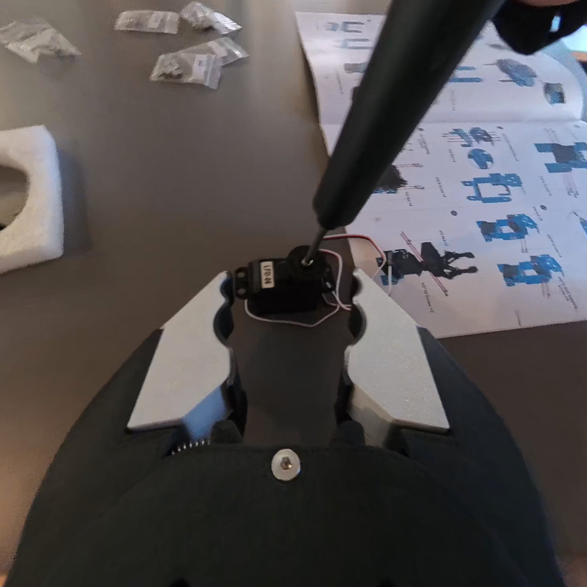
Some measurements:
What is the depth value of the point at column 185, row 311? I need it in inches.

3.9 inches.

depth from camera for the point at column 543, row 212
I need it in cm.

21.3 centimetres.

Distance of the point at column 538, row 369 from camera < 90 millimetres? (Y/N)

N.

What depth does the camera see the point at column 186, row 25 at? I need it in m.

0.279 metres.

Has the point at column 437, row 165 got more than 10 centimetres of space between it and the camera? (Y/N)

Y.

